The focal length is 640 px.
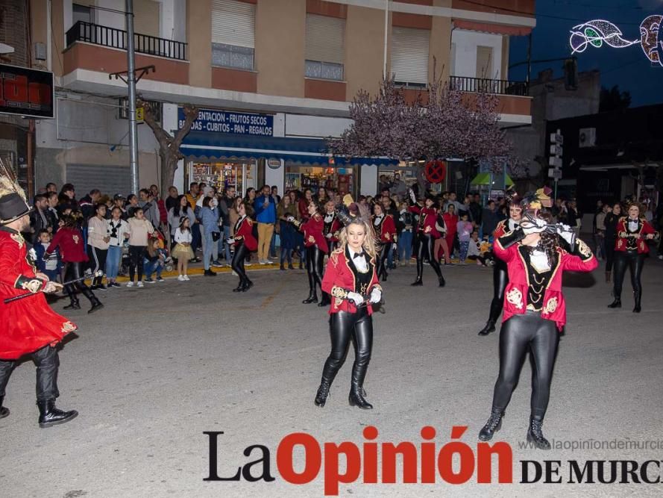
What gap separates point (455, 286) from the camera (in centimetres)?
1384

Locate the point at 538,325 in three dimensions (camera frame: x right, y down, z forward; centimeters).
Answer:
(160, 59, 497)

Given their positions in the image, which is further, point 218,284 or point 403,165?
point 403,165

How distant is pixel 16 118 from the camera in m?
18.3

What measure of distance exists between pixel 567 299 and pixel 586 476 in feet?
27.4

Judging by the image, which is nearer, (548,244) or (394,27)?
(548,244)

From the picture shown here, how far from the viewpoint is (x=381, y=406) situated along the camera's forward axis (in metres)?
5.97

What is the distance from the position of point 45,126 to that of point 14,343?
15.8 meters

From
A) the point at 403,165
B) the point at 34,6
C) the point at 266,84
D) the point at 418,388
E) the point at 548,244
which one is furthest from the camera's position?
the point at 403,165

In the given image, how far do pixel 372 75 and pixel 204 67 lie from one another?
6.49 meters

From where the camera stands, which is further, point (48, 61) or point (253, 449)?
point (48, 61)

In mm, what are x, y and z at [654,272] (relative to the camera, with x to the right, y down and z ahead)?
(8719, 624, 17364)

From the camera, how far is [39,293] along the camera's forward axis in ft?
17.9

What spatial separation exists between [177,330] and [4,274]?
4066 millimetres

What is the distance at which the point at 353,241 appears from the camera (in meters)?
5.80

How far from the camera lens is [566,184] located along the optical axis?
36997 millimetres

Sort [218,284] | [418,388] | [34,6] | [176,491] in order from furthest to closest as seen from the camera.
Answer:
[34,6] > [218,284] > [418,388] > [176,491]

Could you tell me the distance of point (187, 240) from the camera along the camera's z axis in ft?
45.8

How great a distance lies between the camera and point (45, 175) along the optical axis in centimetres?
1936

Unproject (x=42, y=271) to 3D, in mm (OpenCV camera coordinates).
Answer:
(-4825, 374, 10634)

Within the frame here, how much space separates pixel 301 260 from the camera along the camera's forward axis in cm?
1735

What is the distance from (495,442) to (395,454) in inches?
34.1

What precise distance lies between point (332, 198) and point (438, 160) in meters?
11.2
